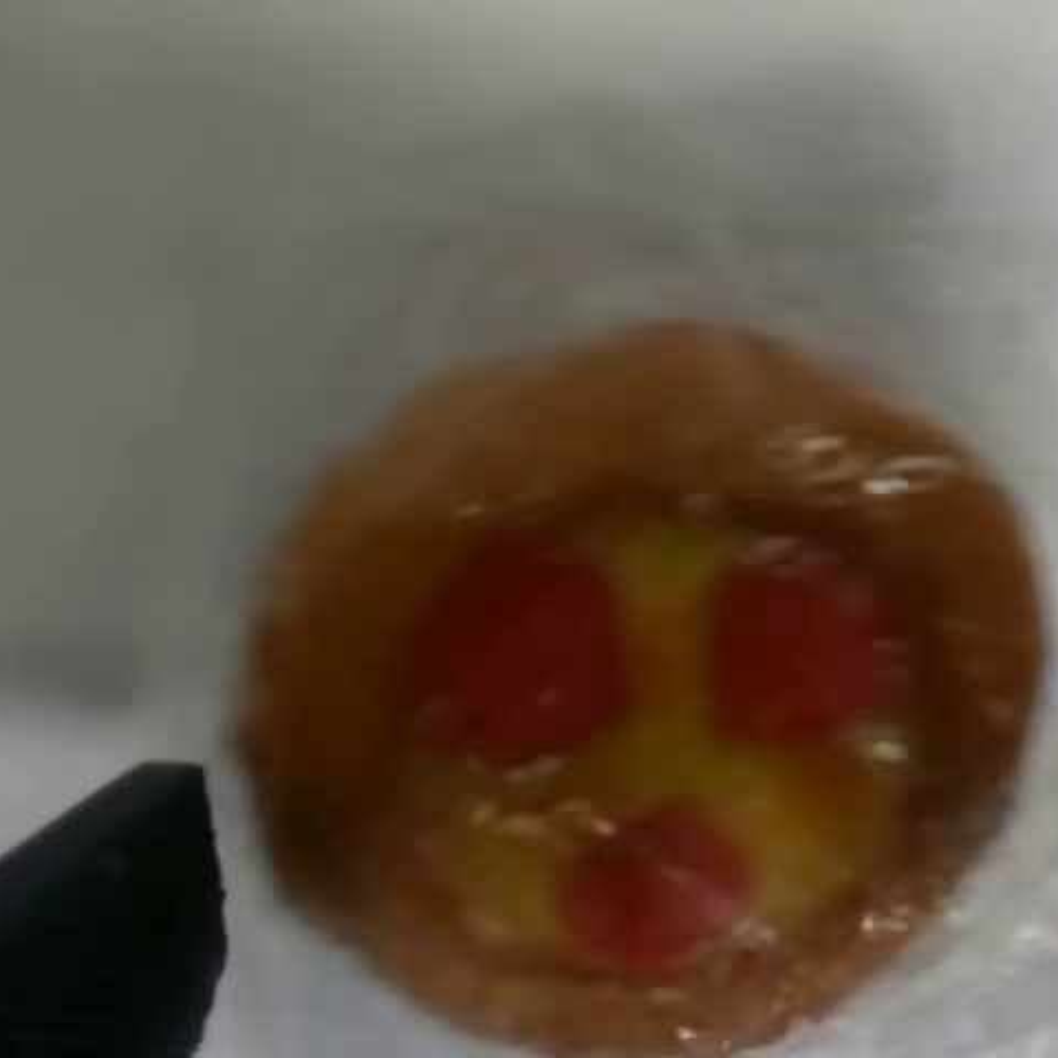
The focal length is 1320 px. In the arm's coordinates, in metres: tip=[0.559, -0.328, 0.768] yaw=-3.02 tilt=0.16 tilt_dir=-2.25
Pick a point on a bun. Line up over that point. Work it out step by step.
Bun: pixel (655, 686)
Where the gripper would land: (741, 870)
Offset right in the picture ≈ -0.007 m
Offset up in the picture ≈ 0.018 m
Picture right, in the arm's axes = (cos(yaw), sin(yaw)) = (cos(-3.02), sin(-3.02)) = (-0.993, -0.121)
Picture up, in the arm's axes = (-sin(yaw), cos(yaw)) = (0.121, -0.993)
Move = offset right * picture right + offset up * picture up = -0.007 * (-0.993, -0.121) + 0.018 * (0.121, -0.993) = (0.009, -0.017) m
Goal = tip + move = (0.559, -0.328) + (0.009, -0.017) = (0.568, -0.345) m
Distance to move = sqrt(0.009^2 + (-0.017)^2) = 0.019 m
Lined up before moving (within 0.02 m)? 0.019 < 0.02, so yes
